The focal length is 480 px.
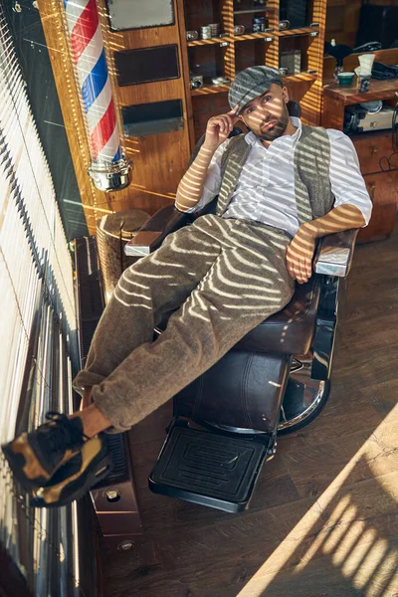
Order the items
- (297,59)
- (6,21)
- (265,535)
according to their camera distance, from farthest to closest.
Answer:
(297,59), (6,21), (265,535)

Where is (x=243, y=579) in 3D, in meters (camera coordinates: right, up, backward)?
(0.12, -0.76, -1.29)

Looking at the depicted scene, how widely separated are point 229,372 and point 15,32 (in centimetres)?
170

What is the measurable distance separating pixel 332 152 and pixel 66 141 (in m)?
1.32

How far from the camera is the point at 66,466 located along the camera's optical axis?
105 cm

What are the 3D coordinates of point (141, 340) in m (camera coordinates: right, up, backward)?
(-0.17, -0.13, -1.43)

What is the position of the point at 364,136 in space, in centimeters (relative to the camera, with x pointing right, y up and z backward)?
(83, 81, -240)

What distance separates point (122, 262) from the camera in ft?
6.76

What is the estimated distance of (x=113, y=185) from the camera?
2.05 m

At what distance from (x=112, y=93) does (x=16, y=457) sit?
1649mm

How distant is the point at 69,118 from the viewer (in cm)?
219

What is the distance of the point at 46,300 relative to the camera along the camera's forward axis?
1578 mm

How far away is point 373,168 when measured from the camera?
245cm

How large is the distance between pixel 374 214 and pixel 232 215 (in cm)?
120

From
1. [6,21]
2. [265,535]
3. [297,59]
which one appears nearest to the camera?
[265,535]

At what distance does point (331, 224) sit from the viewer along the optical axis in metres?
1.57

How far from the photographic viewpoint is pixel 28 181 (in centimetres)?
164

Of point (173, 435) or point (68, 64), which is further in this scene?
point (68, 64)

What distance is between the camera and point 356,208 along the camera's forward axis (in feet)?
5.16

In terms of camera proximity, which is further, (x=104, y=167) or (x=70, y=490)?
(x=104, y=167)

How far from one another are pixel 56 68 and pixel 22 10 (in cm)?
25

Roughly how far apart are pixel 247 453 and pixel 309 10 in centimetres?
207

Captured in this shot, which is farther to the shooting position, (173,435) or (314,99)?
(314,99)
